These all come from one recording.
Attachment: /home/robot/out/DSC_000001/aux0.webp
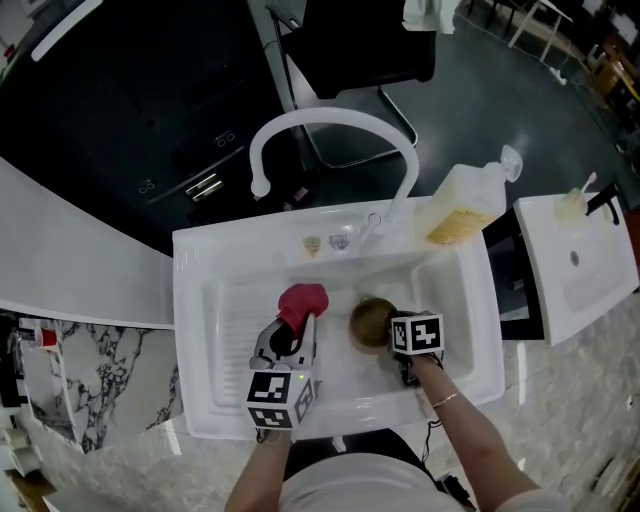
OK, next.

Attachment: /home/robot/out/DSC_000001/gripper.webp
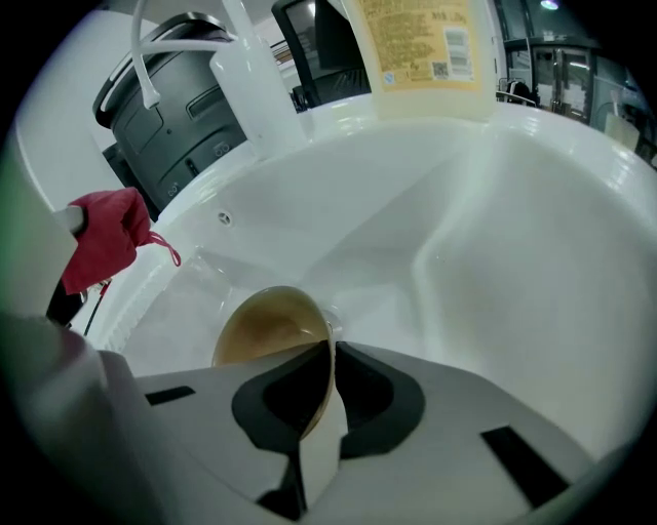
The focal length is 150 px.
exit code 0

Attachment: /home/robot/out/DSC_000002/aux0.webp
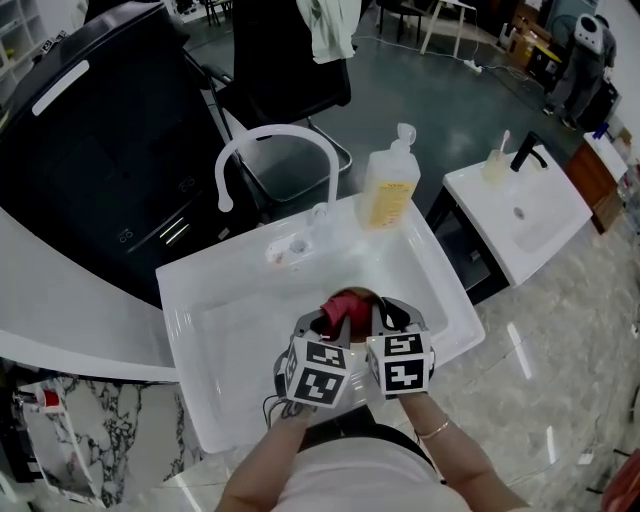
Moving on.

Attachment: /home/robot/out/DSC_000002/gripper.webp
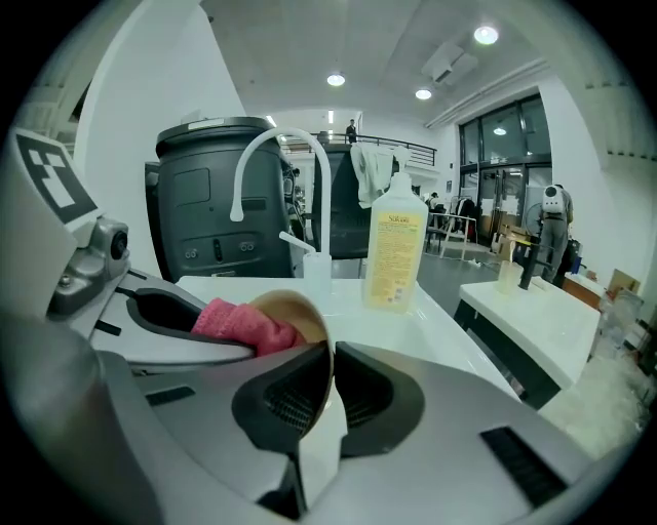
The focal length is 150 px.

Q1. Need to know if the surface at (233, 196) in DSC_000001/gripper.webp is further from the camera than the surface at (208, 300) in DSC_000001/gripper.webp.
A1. No

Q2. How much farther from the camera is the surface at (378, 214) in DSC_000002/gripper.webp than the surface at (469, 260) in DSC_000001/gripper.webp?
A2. 139 mm

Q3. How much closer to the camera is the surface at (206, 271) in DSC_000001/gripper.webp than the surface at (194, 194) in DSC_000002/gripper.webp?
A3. 205 mm

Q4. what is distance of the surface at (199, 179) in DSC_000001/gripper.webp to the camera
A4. 217 mm

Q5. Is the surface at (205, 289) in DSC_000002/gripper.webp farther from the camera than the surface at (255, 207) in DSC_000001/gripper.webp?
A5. Yes

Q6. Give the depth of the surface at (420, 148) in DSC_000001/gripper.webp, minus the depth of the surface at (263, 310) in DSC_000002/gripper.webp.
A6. -43 mm

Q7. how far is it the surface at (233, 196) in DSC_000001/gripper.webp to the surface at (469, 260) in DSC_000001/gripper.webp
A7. 242 mm

